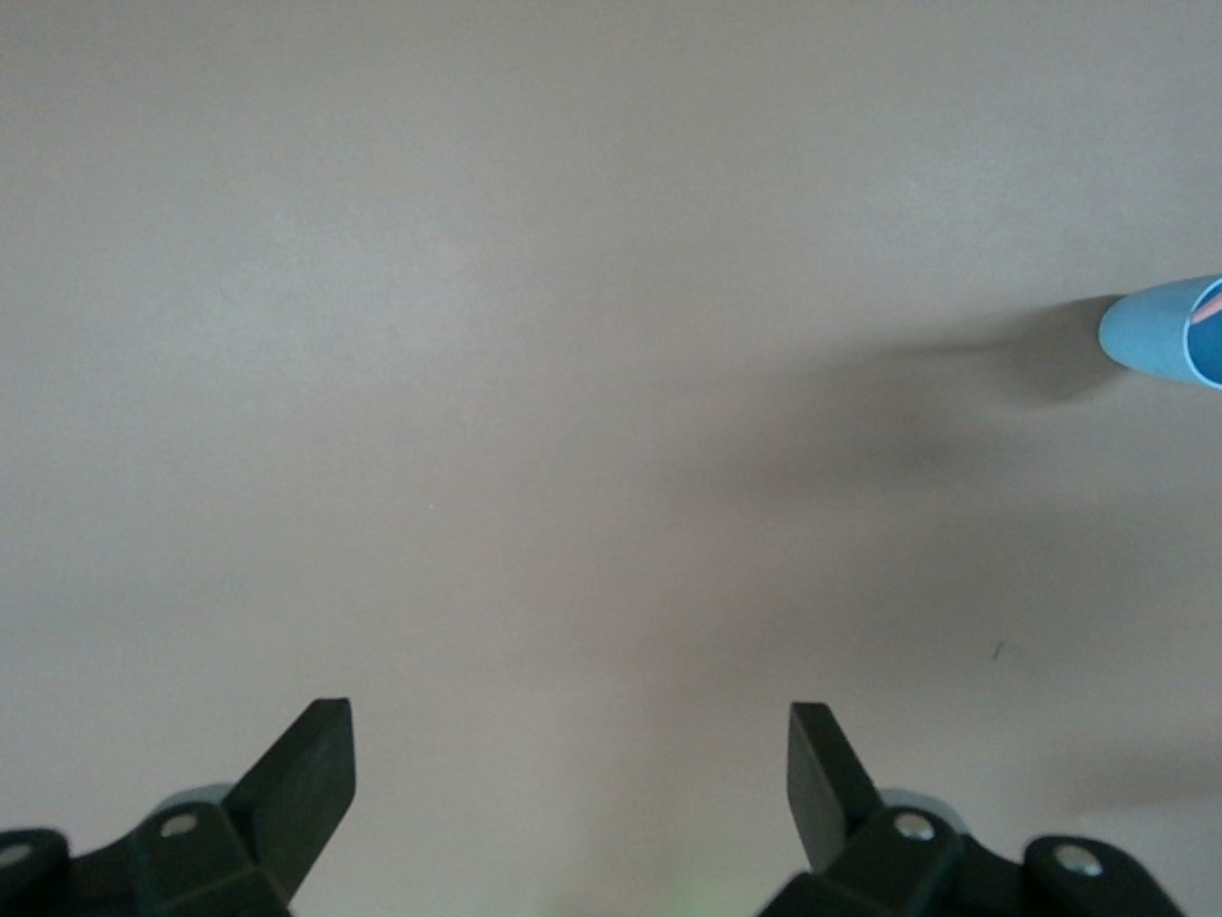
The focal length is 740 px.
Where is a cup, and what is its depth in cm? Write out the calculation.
Position in the image: (1165, 331)
Endpoints: (1159, 285), (1159, 377)
Span in pixels = 377 - 285 = 92 px
True span ~ 6.6 cm
Depth = focal length * true span / span in pixels = 740 * 6.6 / 92 = 53.1 cm
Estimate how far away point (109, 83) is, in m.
0.537
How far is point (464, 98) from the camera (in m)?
0.545
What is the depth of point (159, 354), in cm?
57.3
